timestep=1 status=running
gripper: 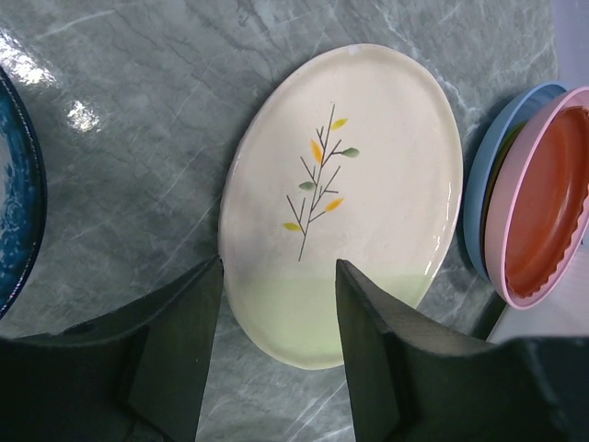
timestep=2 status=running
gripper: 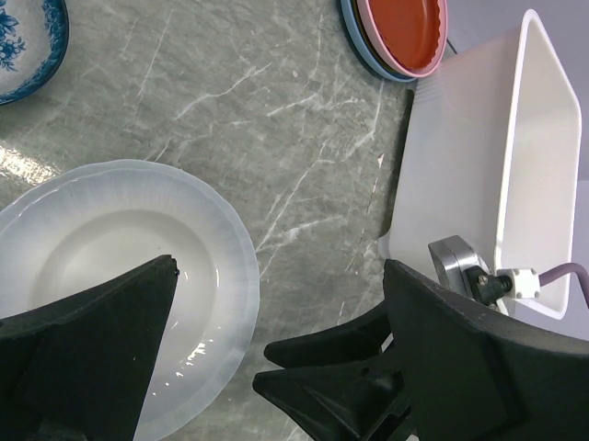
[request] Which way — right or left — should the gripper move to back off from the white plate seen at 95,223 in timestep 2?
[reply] right
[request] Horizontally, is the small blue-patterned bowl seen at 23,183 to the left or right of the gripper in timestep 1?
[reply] left
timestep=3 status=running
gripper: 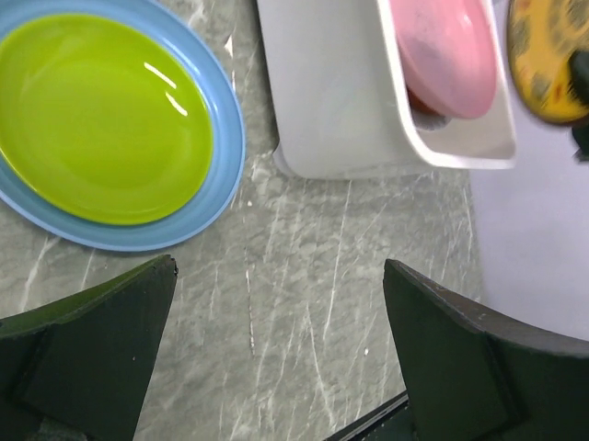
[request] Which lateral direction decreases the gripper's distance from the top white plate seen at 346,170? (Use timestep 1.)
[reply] right
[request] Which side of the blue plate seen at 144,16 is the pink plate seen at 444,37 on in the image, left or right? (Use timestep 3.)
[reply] right
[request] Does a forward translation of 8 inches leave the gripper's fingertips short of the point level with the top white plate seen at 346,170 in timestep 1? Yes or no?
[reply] no
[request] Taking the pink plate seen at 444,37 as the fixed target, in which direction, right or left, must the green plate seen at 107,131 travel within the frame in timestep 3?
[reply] right
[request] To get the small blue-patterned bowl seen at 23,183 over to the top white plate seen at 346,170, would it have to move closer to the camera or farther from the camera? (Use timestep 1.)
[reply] farther
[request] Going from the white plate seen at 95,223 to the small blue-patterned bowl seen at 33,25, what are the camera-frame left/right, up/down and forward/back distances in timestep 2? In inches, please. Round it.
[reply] left 1 inch / up 5 inches / back 1 inch
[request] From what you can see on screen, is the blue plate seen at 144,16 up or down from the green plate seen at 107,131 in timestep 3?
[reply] up
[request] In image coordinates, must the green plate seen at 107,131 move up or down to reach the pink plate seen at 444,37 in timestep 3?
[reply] up
